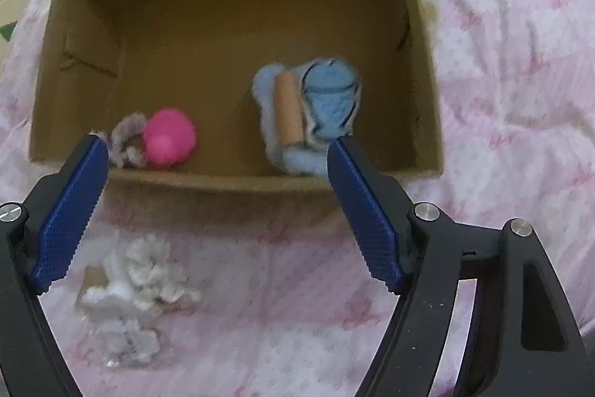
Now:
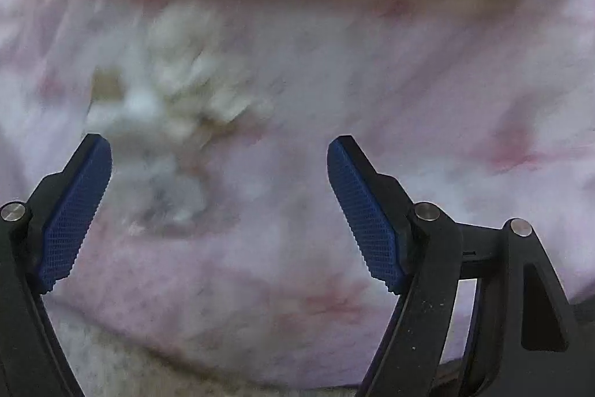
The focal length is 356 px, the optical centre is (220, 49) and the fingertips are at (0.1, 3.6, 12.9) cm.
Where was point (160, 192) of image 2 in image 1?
[130, 341]
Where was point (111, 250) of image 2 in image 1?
[94, 375]
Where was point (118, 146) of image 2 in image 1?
[103, 311]
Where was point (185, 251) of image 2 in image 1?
[144, 377]
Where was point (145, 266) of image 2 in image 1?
[118, 386]
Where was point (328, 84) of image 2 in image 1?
[235, 283]
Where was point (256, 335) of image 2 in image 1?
out of view
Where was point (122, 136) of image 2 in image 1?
[106, 306]
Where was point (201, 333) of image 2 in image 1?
out of view
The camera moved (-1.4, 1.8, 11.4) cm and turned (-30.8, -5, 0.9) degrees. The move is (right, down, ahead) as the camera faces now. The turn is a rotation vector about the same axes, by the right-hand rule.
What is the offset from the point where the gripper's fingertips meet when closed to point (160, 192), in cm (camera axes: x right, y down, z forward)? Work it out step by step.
Match in image 1: (130, 341)
Lens distortion: too large to triangulate
Estimated depth ≈ 14.7 cm
Right of the camera ≈ -2.7 cm
Down from the camera ≈ 6.4 cm
Offset = (right, down, depth) - fingertips = (-2.7, 6.4, 14.7) - (0.1, 3.6, 12.9) = (-2.8, 2.8, 1.8) cm
Between the fingers? no
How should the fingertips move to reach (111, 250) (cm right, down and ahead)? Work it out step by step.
Match in image 1: (94, 375)
Lens distortion: too large to triangulate
Estimated depth ≈ 15.5 cm
Right of the camera ≈ -5.6 cm
Down from the camera ≈ 10.3 cm
Offset = (right, down, depth) - fingertips = (-5.6, 10.3, 15.5) - (0.1, 3.6, 12.9) = (-5.7, 6.7, 2.6) cm
Between the fingers? no
